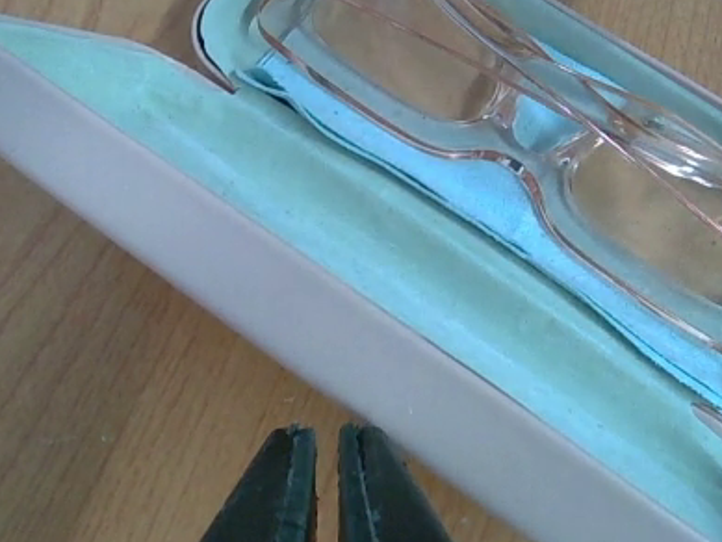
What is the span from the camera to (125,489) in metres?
0.152

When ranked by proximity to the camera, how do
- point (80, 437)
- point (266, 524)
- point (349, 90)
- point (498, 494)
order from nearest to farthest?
1. point (266, 524)
2. point (498, 494)
3. point (80, 437)
4. point (349, 90)

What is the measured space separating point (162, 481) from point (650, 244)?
12.2cm

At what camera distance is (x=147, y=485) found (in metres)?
0.153

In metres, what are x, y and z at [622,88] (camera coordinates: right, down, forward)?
(0.066, -0.046, 0.183)

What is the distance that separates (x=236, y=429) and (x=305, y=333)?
2.63 inches

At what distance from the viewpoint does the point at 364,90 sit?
177 mm

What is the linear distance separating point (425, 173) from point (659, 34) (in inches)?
3.24

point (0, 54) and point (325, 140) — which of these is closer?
point (0, 54)

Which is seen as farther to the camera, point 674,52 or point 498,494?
point 674,52

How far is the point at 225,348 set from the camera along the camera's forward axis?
16.2cm

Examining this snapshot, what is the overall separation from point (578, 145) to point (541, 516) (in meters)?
0.107

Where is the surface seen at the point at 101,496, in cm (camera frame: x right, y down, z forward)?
(-5.4, 4.7, 15.1)

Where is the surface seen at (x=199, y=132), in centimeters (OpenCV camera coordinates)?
(-3.8, -3.3, 16.8)

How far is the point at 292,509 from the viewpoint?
7.5 cm

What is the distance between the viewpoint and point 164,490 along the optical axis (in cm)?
15.3

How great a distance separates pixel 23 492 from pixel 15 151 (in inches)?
3.20

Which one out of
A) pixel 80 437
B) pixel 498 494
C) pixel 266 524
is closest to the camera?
pixel 266 524

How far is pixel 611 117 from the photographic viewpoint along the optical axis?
17.9 cm

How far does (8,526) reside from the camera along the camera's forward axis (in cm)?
14.7

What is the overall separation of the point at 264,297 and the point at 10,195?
9.8 centimetres

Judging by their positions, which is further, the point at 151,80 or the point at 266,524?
the point at 151,80

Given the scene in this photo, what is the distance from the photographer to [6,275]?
16.1 centimetres
